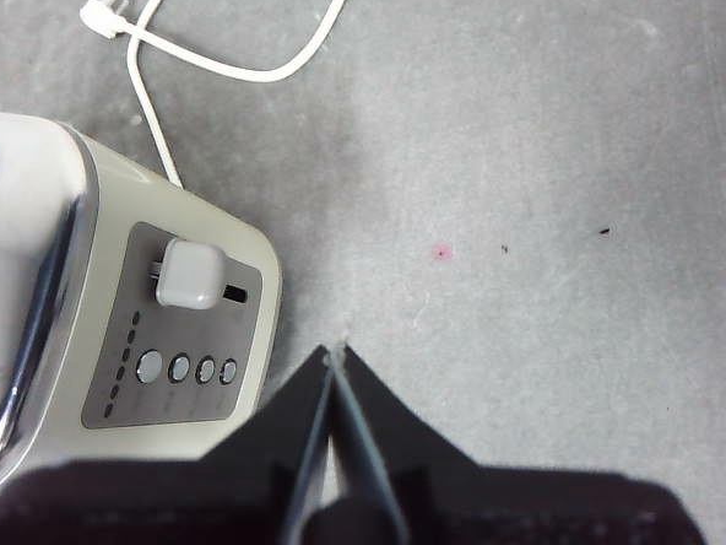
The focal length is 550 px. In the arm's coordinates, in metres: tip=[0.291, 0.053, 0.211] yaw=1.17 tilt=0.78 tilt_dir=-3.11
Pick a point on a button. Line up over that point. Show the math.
Button: at (180, 368)
Spot straight below the gripper: (475, 403)
Error right in the image ≈ -0.117 m
Error up in the image ≈ 0.010 m
Image right, in the arm's axes = (cos(yaw), sin(yaw)) = (cos(1.17), sin(1.17)) = (0.390, 0.921)
Image up, in the arm's axes = (-sin(yaw), cos(yaw)) = (-0.921, 0.390)
Move = error right × image right + error up × image up = -0.117 × (0.390, 0.921) + 0.010 × (-0.921, 0.390) = (-0.055, -0.104) m
Goal = tip + move = (0.291, 0.053) + (-0.055, -0.104) = (0.236, -0.051) m
Length of the move = √((-0.055)² + (-0.104)²) = 0.118 m
Lined up before moving (within 0.02 m)? 0.118 ≥ 0.02, so no
